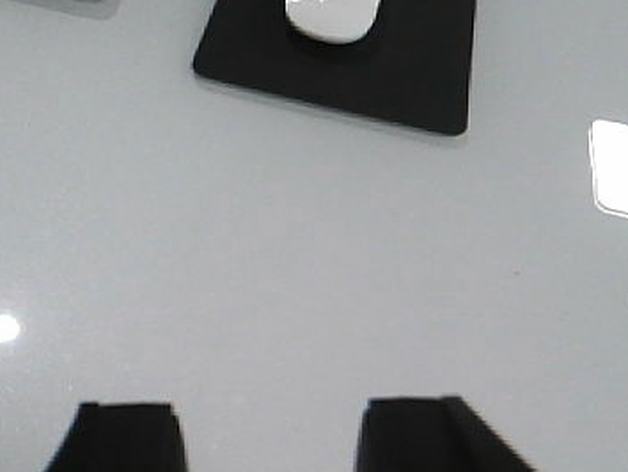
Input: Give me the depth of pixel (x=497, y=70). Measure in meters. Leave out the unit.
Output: 0.56
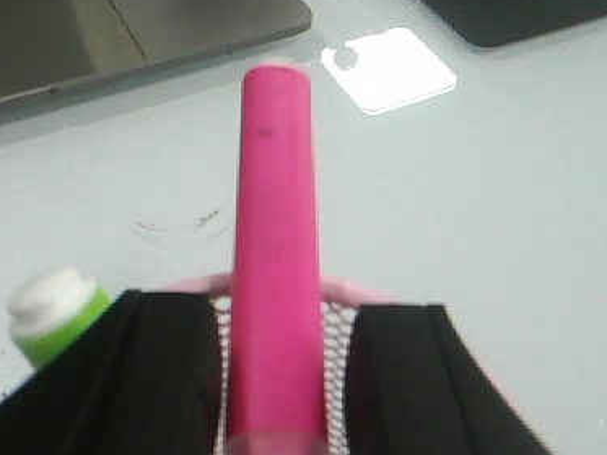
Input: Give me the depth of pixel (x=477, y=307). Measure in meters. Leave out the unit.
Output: 0.27
